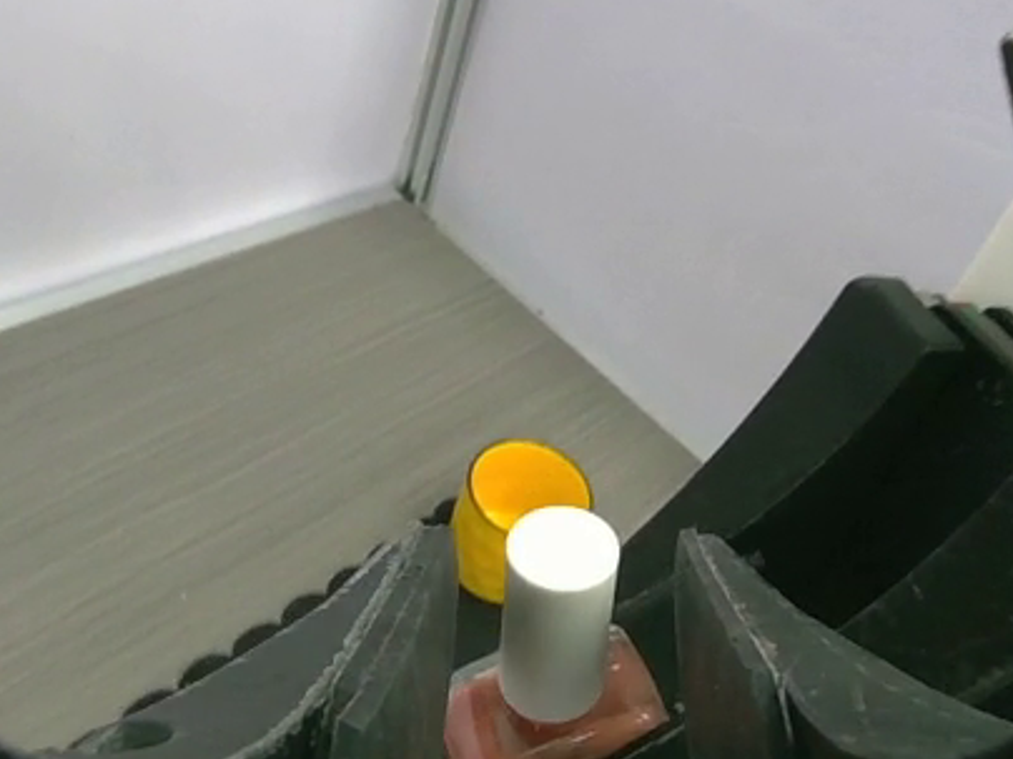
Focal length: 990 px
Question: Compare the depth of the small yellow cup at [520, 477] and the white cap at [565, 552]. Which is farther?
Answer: the small yellow cup

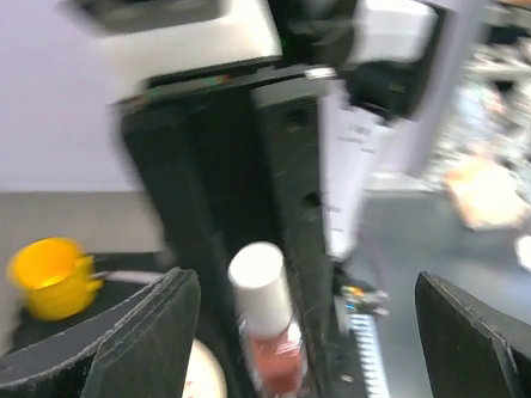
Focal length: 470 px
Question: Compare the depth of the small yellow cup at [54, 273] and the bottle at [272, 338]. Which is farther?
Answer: the small yellow cup

